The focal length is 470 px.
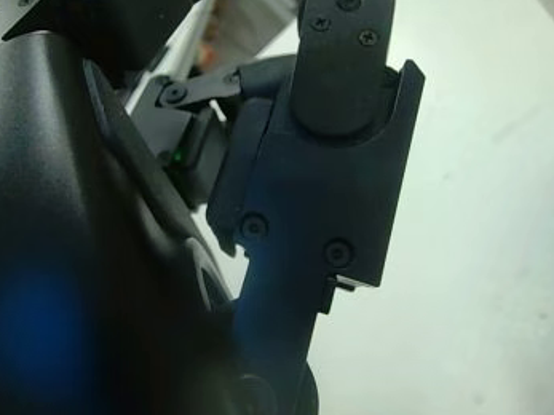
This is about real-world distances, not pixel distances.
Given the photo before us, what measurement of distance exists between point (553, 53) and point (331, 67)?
22.8 cm

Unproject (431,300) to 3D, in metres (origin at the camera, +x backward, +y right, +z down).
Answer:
(-0.224, 0.068, 0.041)

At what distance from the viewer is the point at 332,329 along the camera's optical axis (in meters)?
0.26

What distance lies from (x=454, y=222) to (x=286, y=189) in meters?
0.18

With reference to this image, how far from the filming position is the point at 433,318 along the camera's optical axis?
0.22m

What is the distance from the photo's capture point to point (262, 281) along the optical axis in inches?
2.99

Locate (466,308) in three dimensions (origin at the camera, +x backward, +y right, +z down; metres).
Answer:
(-0.209, 0.078, 0.041)

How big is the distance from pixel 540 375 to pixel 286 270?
14.2 centimetres

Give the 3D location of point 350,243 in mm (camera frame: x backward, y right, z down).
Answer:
(-76, 11, 5)

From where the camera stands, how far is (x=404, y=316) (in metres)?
0.23

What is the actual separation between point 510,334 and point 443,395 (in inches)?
1.36

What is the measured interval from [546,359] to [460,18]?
242mm

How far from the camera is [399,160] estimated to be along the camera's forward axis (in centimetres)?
7.7

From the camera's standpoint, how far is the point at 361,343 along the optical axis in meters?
0.24

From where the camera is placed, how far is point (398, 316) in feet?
0.76

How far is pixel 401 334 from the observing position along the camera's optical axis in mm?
225

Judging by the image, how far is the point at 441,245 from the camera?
9.34 inches
